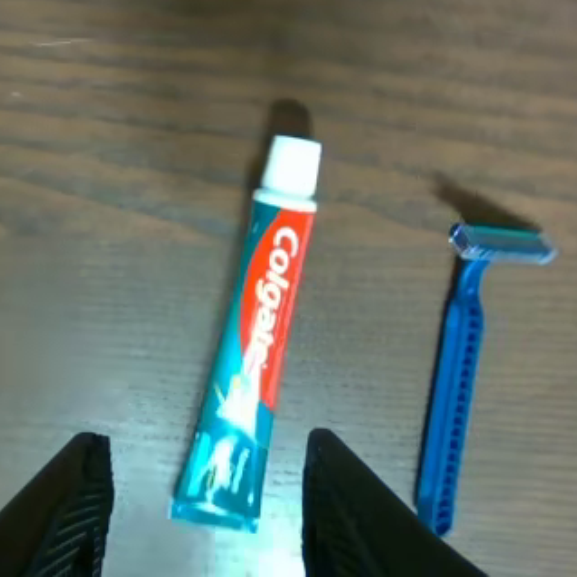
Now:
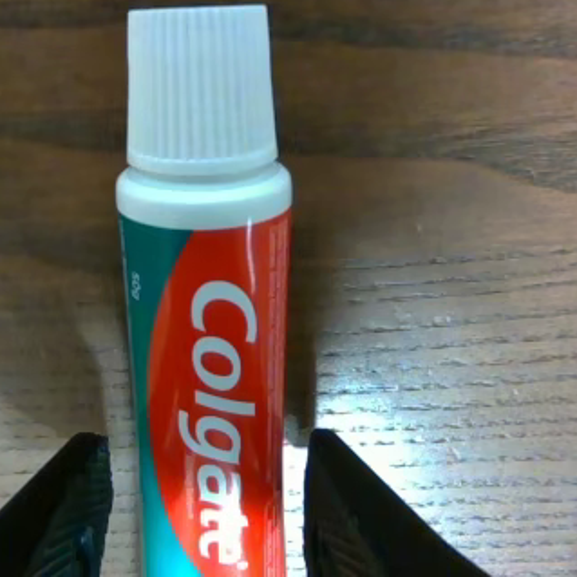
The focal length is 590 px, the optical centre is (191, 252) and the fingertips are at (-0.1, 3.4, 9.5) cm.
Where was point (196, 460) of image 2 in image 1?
[259, 304]
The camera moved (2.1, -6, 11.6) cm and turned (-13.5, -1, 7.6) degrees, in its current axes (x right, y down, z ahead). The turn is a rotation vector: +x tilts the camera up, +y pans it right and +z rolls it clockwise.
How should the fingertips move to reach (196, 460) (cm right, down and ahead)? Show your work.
Match in image 1: (259, 304)
Lens distortion: small
Without the rotation = (259, 304) rotated by (13.5, 1, -7.6) degrees = (267, 154)
Disparity in y = 154 - 460 = -306 px
Pixels from centre = 154 - 252 = -98 px
Depth = (focal length × move down - pixels from centre × move ahead) / disparity = (590 × (-6) - (-98) × 11.6) / (-306) = (-3540 - (-1136.8)) / (-306) = -2403.2 / (-306) = 7.9 cm
Right of the camera = (x - centre x) × depth / focal length = (196 - 191) × 7.9 / 590 = 0.1 cm
Down from the camera = (y - centre y) × depth / focal length = (460 - 252) × 7.9 / 590 = 2.8 cm
From the fingertips = (right, down, depth) - fingertips = (0.1, 2.8, 7.9) - (-0.1, 3.4, 9.5) = (0.2, -0.6, -1.6) cm
Is that point where the fingertips would close? maybe
